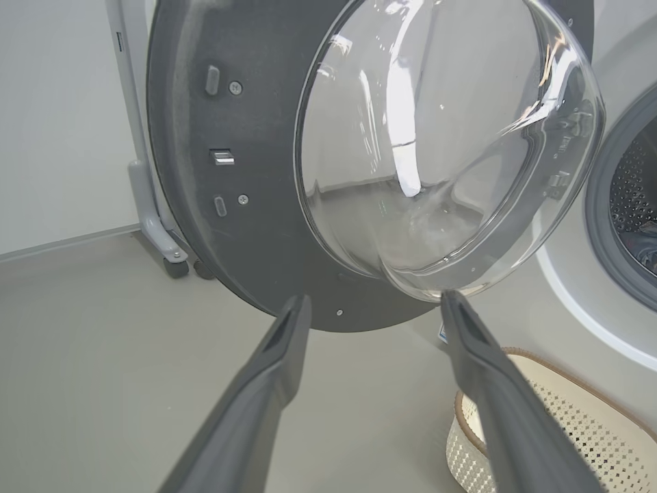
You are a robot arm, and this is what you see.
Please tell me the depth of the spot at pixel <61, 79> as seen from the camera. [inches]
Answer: I'd estimate 29 inches.
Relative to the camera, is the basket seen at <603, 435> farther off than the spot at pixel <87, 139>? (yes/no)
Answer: no
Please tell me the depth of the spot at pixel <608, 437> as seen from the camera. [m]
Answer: 0.45 metres from the camera.
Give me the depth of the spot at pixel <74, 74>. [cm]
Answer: Depth: 75 centimetres.
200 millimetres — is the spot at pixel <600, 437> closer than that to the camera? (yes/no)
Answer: no
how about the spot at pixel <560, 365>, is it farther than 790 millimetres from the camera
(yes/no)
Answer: no
